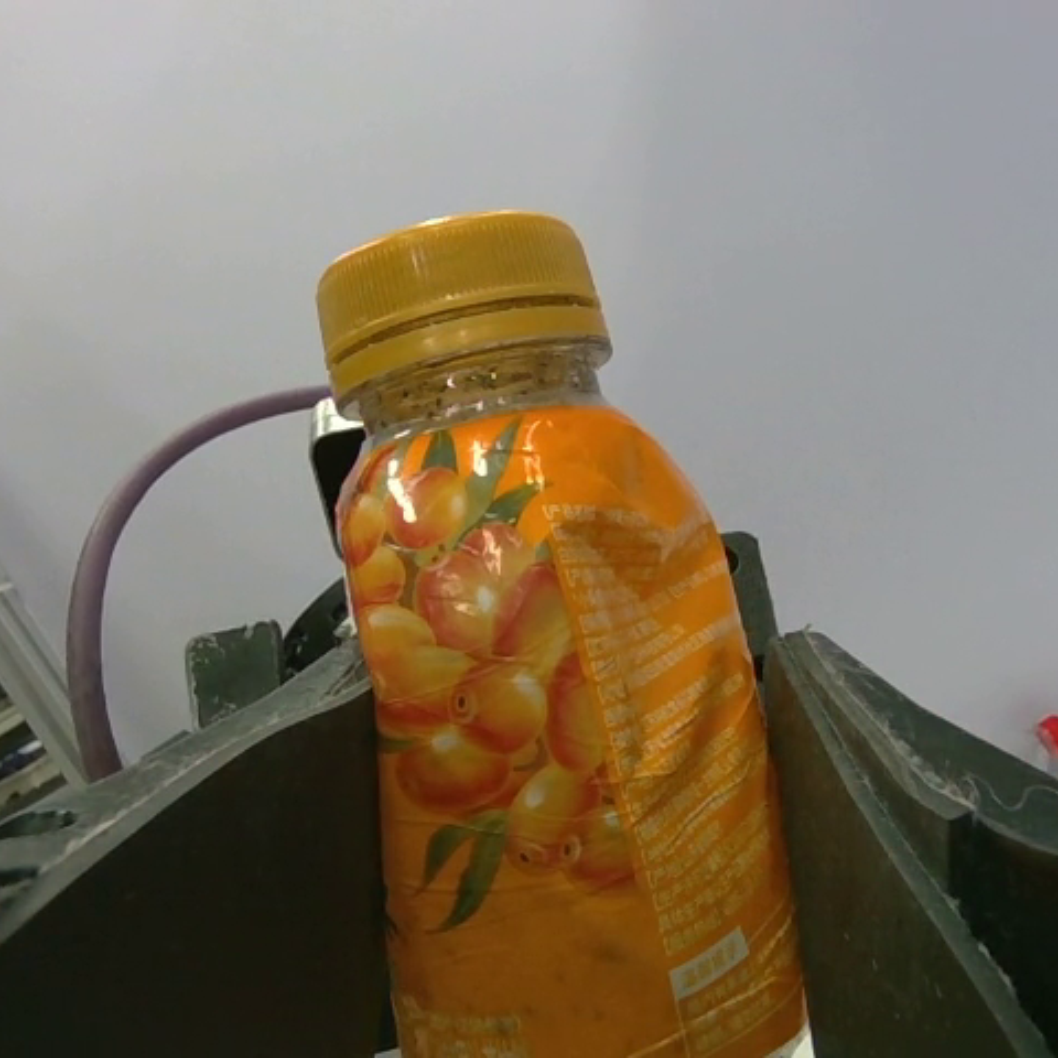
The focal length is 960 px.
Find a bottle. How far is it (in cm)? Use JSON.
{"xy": [587, 887], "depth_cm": 10.7}
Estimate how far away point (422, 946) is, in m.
0.110
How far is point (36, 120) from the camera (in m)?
0.672
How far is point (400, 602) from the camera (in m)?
0.112
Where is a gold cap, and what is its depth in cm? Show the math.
Pixel: (470, 281)
Edge pixels: (322, 326), (586, 262)
Size in pixels = √((586 − 322)² + (326 − 262)²) = 272 px
Real size ≈ 3.6 cm
Distance from the camera = focal length × real size ÷ size in pixels = 960 × 3.6 ÷ 272 = 12.7 cm
